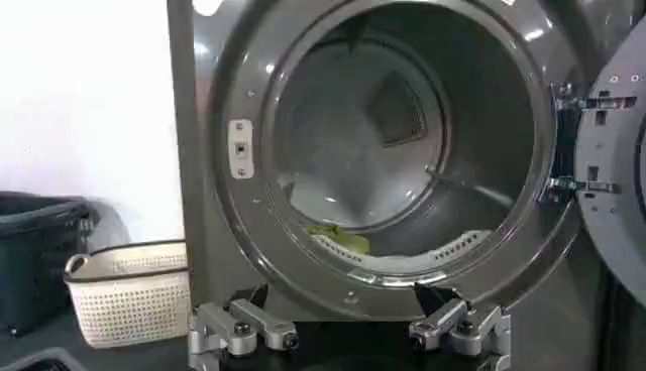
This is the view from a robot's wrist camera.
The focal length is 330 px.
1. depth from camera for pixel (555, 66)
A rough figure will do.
23 centimetres.
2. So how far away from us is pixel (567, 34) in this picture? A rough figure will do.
23 centimetres.
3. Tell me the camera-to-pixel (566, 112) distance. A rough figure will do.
23 centimetres.
